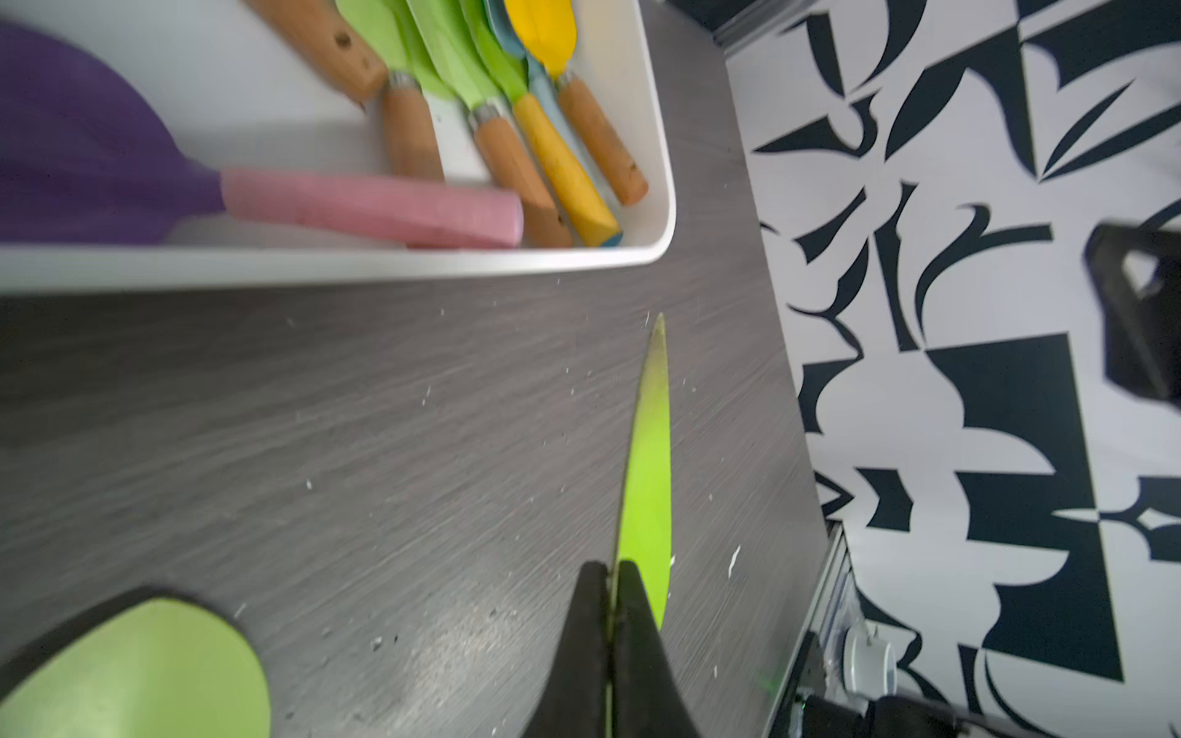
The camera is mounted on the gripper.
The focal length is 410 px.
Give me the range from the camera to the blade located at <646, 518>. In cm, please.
The camera is 10.1 centimeters from the blade located at <646, 518>.

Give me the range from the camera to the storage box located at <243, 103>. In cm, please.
The camera is 15.7 centimeters from the storage box located at <243, 103>.

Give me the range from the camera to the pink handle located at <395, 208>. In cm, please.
The camera is 15.4 centimeters from the pink handle located at <395, 208>.

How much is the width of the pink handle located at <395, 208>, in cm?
2.1 centimeters, roughly.

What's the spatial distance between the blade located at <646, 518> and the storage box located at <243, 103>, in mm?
204 millimeters

